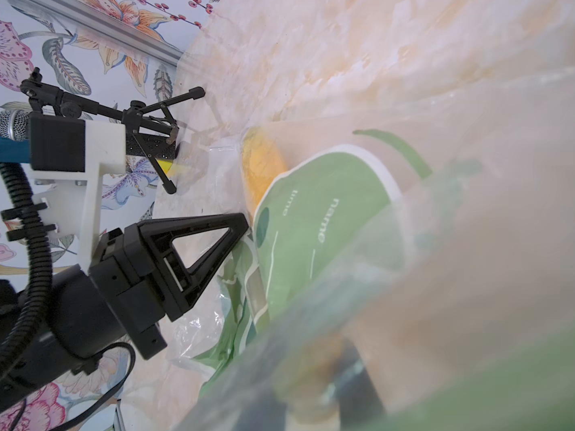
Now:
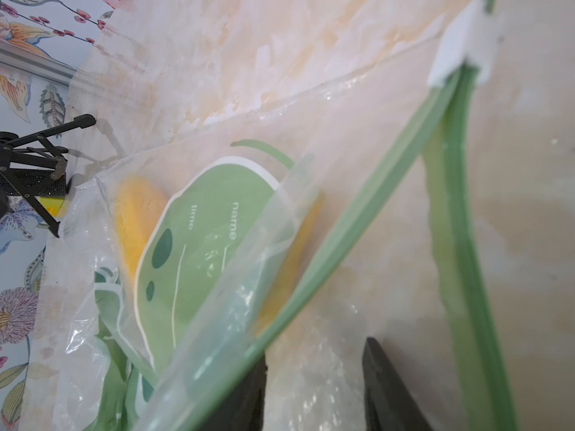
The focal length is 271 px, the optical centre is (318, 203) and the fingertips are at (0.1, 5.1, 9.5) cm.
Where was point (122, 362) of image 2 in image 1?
[236, 306]
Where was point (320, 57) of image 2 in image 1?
[479, 3]
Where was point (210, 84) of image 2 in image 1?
[336, 46]
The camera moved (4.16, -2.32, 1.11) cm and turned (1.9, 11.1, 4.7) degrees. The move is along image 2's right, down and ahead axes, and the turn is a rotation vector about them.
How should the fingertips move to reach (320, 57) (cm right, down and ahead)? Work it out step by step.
Match in image 1: (479, 3)
Lens distortion: small
With the camera's turn undone = (479, 3) rotated by (-1.9, -11.1, -4.7) degrees = (398, 23)
Parallax in x = 398 − 320 = 78 px
Pixels from centre = 398 − 318 = 80 px
Depth = (focal length × move right − pixels from centre × move ahead) / parallax = (271 × 4.16 − 80 × 1.11) / 78 = (1127.36 − 88.8) / 78 = 1038.56 / 78 = 13.3 cm
Right of the camera ≈ 0.1 cm
Down from the camera ≈ -6.7 cm
From the fingertips = (right, down, depth) − fingertips = (0.1, -6.7, 13.3) − (0.1, 5.1, 9.5) = (0.0, -11.8, 3.8) cm
Would the fingertips close on that exact spot? no
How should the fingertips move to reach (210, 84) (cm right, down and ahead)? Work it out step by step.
Match in image 1: (336, 46)
Lens distortion: small
With the camera's turn undone = (336, 46) rotated by (-1.9, -11.1, -4.7) degrees = (271, 57)
Parallax in x = 271 − 210 = 61 px
Pixels from centre = 271 − 318 = -47 px
Depth = (focal length × move right − pixels from centre × move ahead) / parallax = (271 × 4.16 − (-47) × 1.11) / 61 = (1127.36 − (-52.17)) / 61 = 1179.53 / 61 = 19.3 cm
Right of the camera ≈ -7.6 cm
Down from the camera ≈ -7.9 cm
From the fingertips = (right, down, depth) − fingertips = (-7.6, -7.9, 19.3) − (0.1, 5.1, 9.5) = (-7.7, -13.0, 9.8) cm
Would the fingertips close on that exact spot? no
